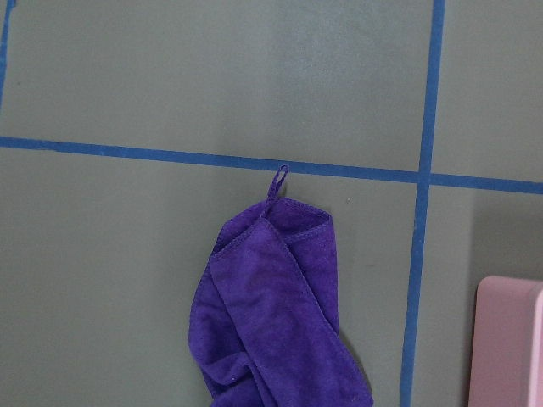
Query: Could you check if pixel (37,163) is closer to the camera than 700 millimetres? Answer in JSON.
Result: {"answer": true}
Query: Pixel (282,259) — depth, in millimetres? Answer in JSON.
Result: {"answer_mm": 331}
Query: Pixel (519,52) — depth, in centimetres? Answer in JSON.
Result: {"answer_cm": 33.4}
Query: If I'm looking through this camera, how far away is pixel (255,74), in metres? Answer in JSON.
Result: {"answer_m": 0.352}
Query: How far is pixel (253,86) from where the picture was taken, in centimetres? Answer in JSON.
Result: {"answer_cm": 35.2}
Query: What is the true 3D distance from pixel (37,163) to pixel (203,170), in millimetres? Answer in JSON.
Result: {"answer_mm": 157}
